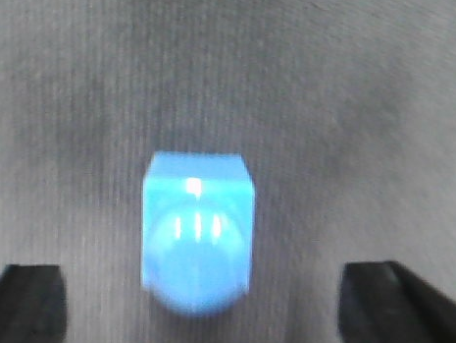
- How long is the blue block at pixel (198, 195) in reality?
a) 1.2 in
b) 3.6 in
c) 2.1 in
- c)
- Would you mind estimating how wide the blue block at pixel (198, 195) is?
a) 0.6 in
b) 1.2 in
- b)
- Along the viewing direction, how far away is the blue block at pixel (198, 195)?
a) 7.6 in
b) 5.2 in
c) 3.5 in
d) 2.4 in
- b)
